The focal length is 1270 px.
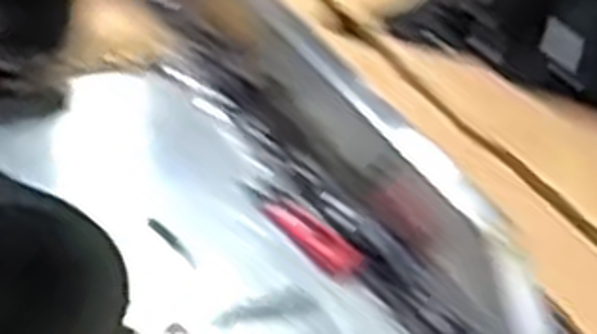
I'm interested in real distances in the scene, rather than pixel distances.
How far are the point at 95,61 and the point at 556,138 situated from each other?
0.32m

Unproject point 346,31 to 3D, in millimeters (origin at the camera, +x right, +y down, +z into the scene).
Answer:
(34, -95, 888)

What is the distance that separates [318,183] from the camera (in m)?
0.77

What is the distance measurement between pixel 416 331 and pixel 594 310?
9.1cm

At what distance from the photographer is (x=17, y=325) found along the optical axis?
2.039 ft

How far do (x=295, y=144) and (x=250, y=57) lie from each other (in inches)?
3.78

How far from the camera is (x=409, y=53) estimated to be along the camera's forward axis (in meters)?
0.86

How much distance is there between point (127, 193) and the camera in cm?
74.9

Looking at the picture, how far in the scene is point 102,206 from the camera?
2.399 feet

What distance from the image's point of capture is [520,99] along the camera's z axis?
0.82m

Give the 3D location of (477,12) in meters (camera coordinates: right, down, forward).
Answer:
(0.122, -0.106, 0.871)

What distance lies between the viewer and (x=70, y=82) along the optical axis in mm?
853

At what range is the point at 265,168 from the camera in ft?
2.58

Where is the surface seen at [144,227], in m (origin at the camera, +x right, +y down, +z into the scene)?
(-0.088, 0.034, 0.724)

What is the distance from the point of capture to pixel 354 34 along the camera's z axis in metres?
0.88
